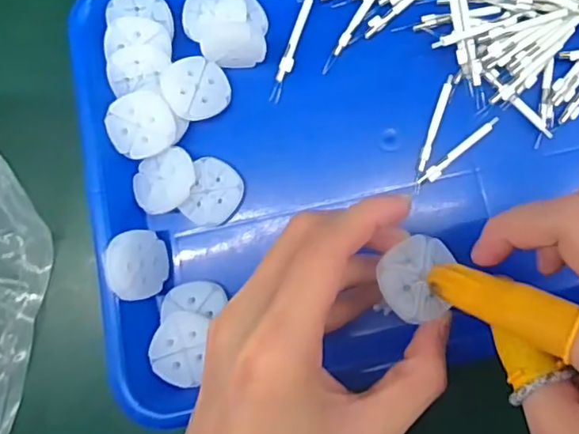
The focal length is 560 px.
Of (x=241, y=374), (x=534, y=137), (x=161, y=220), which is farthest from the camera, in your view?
(x=161, y=220)

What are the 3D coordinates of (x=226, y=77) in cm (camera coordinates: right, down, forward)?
(-3.4, -8.2, 32.6)

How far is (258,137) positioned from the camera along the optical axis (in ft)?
1.077

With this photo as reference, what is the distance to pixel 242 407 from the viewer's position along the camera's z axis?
212 mm

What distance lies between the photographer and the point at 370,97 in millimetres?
322

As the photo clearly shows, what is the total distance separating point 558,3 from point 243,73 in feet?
0.611

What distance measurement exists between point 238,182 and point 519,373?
0.591 feet

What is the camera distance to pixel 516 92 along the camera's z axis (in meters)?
0.296

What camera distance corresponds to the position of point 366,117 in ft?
1.056

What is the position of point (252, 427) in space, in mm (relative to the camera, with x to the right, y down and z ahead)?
(-10, 71, 214)

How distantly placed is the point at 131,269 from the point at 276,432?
13.3 centimetres

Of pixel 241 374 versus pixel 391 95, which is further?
pixel 391 95

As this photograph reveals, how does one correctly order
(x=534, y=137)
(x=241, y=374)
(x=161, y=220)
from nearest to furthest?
(x=241, y=374) < (x=534, y=137) < (x=161, y=220)

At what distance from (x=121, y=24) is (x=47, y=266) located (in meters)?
0.142

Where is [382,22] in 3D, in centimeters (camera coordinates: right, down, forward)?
(5.6, -11.7, 31.9)

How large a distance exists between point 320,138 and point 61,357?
0.191 metres

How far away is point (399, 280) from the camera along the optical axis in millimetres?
246

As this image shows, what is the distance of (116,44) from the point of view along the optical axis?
0.326m

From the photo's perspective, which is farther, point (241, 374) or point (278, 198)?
point (278, 198)

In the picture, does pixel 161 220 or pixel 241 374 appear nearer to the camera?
pixel 241 374

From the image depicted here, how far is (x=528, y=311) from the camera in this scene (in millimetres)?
201

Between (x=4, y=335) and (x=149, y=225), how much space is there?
0.313 feet

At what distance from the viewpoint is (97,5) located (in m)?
0.323
